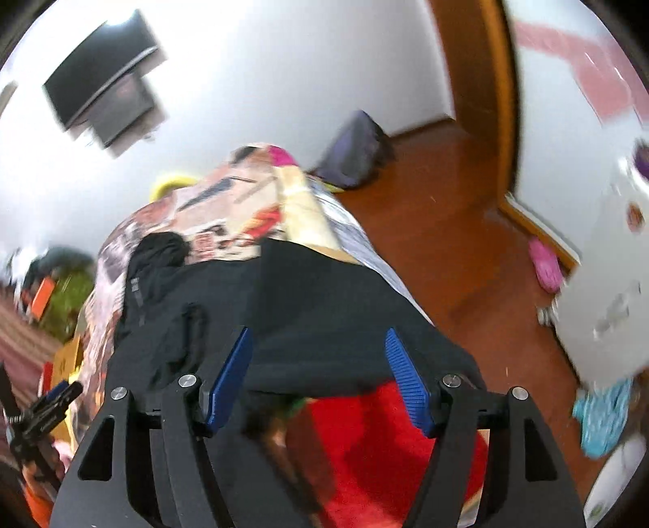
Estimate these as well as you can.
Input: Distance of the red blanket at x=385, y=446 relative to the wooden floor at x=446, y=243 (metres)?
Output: 0.951 m
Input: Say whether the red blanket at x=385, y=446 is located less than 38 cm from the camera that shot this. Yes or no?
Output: yes
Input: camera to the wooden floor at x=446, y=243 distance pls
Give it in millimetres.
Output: 938 mm
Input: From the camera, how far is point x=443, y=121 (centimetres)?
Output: 161.2 cm
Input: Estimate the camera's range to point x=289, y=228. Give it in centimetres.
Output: 53.9 cm
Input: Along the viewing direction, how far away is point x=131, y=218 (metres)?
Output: 0.722 m
